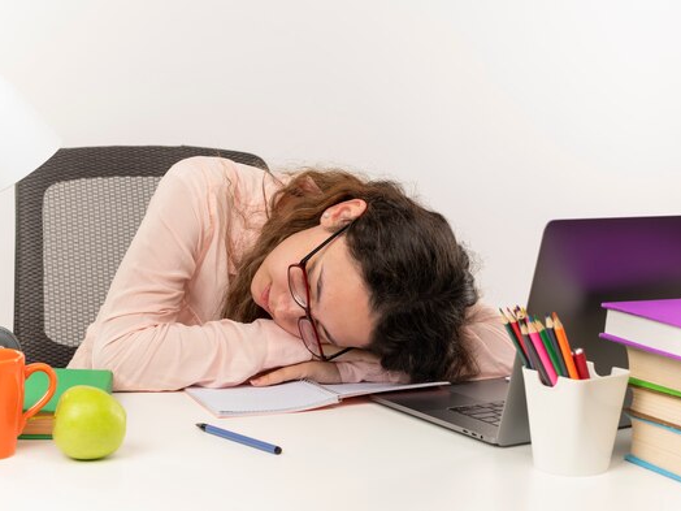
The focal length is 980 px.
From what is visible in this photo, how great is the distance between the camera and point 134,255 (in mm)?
1550

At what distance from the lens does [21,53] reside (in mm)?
2685

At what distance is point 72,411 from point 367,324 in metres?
0.51

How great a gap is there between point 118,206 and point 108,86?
0.92 meters

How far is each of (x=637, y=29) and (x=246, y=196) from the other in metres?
1.95

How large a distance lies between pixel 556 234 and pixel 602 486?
27 centimetres

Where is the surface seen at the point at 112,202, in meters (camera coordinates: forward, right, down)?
(1.95, -0.46, -0.11)

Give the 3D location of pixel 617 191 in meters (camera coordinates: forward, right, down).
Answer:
(3.23, 0.91, -0.21)

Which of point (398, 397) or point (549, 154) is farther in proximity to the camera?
point (549, 154)

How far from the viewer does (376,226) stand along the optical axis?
1.46 meters

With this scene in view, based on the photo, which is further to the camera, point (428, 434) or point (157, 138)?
point (157, 138)

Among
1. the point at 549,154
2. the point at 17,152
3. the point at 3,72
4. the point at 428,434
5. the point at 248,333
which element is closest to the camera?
the point at 17,152

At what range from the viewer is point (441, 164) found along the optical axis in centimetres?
312

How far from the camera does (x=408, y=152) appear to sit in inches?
122

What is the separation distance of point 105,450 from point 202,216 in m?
0.65

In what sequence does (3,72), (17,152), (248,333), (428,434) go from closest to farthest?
(17,152) < (428,434) < (248,333) < (3,72)

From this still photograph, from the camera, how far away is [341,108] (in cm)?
300

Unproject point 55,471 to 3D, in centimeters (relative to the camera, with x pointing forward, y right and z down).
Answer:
(102, -30, 23)

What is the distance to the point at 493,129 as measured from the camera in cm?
316

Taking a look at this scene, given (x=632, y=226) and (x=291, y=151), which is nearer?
(x=632, y=226)

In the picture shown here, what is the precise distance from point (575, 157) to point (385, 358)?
1.94 meters

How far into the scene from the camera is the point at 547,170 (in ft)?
10.5

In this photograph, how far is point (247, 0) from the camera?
287 cm
